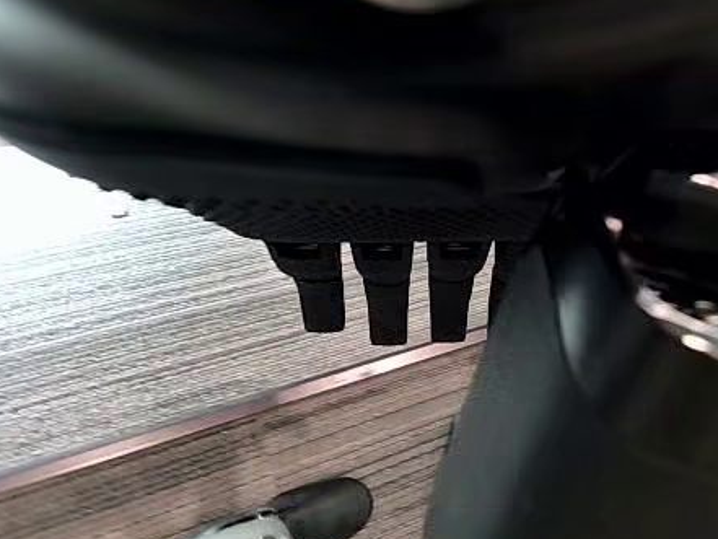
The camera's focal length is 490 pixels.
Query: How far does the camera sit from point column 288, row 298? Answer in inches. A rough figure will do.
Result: 22 in.
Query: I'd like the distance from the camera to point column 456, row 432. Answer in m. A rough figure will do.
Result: 0.08 m.
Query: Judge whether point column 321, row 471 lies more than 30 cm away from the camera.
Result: Yes.
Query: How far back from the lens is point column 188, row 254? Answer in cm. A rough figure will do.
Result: 57 cm.
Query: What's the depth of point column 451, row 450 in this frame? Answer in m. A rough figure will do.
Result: 0.08 m.
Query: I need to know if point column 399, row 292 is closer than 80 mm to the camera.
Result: No.
